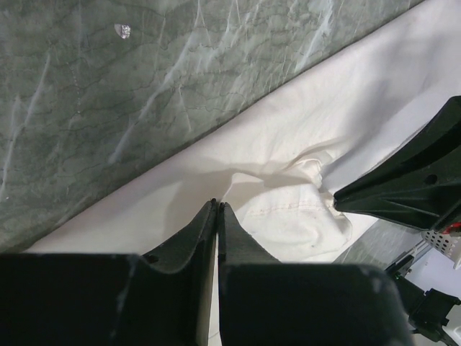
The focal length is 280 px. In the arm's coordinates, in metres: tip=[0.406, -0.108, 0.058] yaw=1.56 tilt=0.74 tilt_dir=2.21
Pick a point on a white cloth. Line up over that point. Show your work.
White cloth: at (351, 109)
Spot straight below the gripper: (182, 179)
Offset right in the picture ≈ 0.169 m
Offset up in the picture ≈ 0.022 m
Picture right, in the arm's axes = (cos(yaw), sin(yaw)) = (cos(1.56), sin(1.56)) = (0.011, 1.000)
Picture up, in the arm's axes = (-sin(yaw), cos(yaw)) = (-1.000, 0.011)
Move = offset right × picture right + offset up × picture up = 0.169 × (0.011, 1.000) + 0.022 × (-1.000, 0.011) = (-0.020, 0.169) m
Target = tip + move = (0.406, -0.108) + (-0.020, 0.169) = (0.386, 0.061) m
Distance to move = √((-0.020)² + 0.169²) = 0.170 m
Already lined up (within 0.02 m)? 0.170 ≥ 0.02, so no
